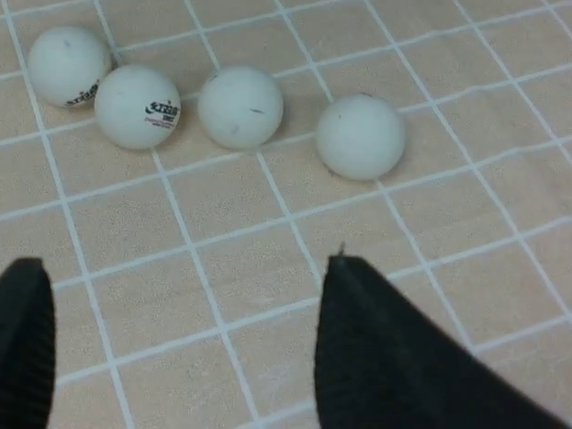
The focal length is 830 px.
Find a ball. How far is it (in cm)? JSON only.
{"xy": [360, 138], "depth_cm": 36.3}
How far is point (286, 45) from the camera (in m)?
0.437
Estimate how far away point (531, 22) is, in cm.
45.4
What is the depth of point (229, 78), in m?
0.377
